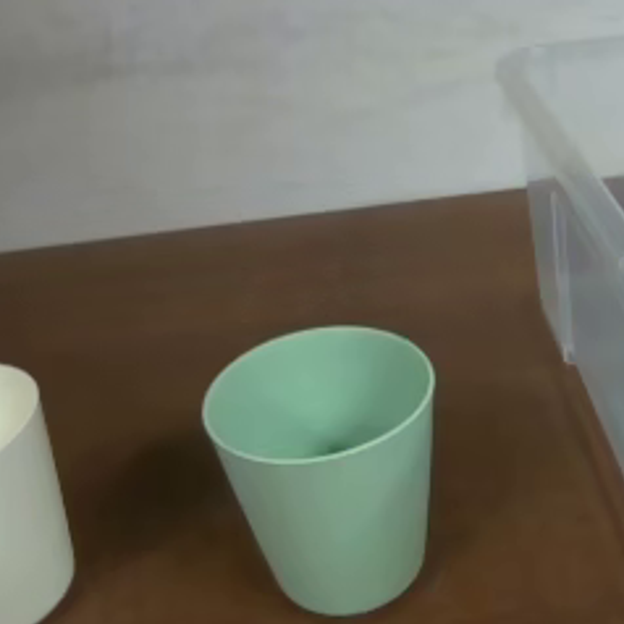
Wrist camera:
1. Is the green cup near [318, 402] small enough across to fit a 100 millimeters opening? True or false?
True
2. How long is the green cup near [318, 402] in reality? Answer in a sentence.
That's around 102 millimeters.
